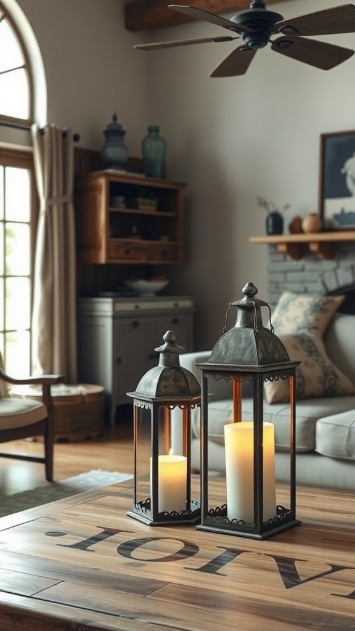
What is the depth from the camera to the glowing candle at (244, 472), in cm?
176.2
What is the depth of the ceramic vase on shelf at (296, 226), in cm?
595.3
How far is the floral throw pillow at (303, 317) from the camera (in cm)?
447.7
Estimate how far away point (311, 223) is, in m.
5.81
